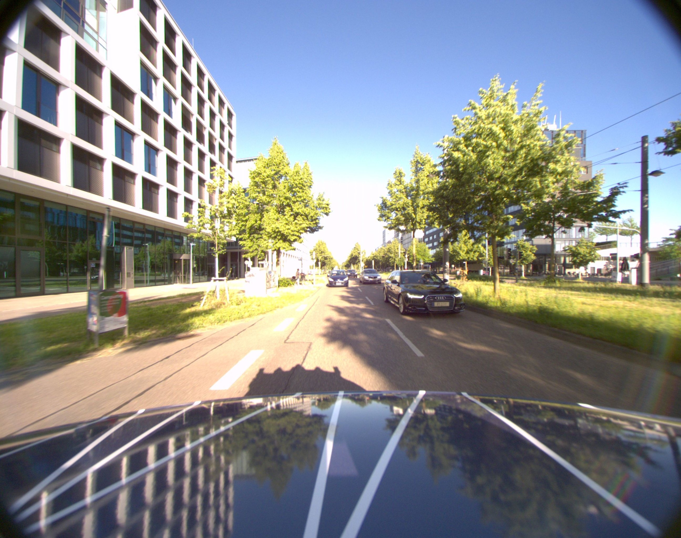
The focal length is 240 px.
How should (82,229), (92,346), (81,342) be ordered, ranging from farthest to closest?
1. (82,229)
2. (81,342)
3. (92,346)

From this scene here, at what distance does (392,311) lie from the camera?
912 centimetres

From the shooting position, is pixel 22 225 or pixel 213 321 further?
pixel 22 225

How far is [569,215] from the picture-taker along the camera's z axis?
17806mm

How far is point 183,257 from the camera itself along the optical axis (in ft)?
92.7

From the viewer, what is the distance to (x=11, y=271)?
46.7 ft

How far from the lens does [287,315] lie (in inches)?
356

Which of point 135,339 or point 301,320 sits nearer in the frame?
point 135,339

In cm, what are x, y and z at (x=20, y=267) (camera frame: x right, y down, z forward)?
(-1959, -27, 1457)

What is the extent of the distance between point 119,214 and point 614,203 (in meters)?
36.2

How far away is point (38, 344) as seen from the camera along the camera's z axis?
573cm

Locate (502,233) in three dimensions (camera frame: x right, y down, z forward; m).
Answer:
(5.39, -1.27, 8.03)

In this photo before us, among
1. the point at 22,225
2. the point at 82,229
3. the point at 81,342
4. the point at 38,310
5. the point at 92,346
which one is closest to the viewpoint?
the point at 92,346

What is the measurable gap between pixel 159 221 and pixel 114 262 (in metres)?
5.15

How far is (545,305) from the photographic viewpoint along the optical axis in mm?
7779

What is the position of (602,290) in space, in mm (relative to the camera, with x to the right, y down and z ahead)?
(15233, 1094, 13959)

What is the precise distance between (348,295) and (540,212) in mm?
17872

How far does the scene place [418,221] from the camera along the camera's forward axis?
1711 centimetres

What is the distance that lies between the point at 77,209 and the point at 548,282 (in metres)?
36.5

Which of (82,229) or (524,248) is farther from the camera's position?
(524,248)

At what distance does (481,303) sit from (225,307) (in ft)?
31.3

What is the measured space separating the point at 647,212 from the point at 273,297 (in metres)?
21.2

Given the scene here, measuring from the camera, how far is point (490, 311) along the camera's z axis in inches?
294
